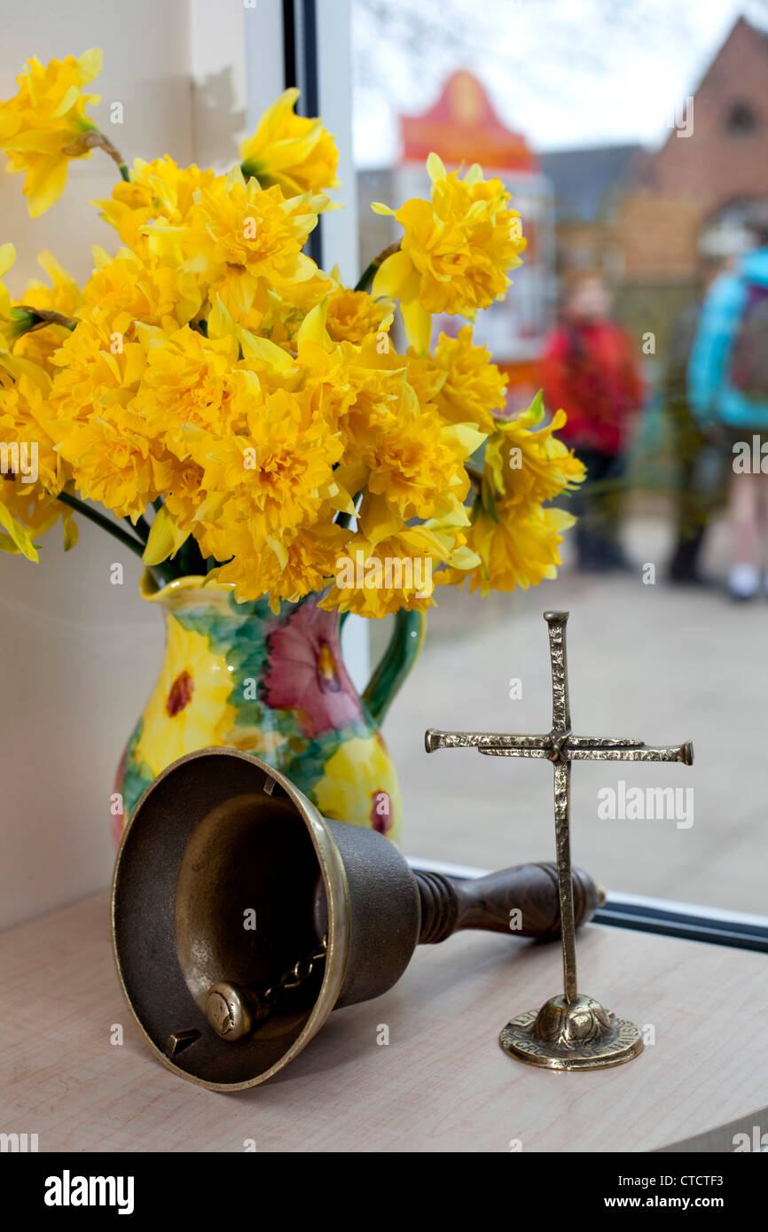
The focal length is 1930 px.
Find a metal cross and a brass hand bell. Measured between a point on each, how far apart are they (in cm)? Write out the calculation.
Metal cross: pixel (561, 764), depth ≈ 79.5 cm
Brass hand bell: pixel (278, 916), depth ≈ 86.6 cm
Gap across the image ≈ 14.1 cm
Depth gap = 86.6 - 79.5 = 7.1 cm
Straight-line distance = √(gap across the image² + depth gap²) = √(14.1² + 7.1²) = 15.8 cm
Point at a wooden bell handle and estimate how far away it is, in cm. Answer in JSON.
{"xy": [503, 903], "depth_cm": 88.7}
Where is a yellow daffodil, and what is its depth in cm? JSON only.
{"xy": [451, 250], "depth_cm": 79.4}
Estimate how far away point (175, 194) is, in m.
0.822
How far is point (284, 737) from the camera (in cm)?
86.7
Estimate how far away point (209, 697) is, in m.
0.871
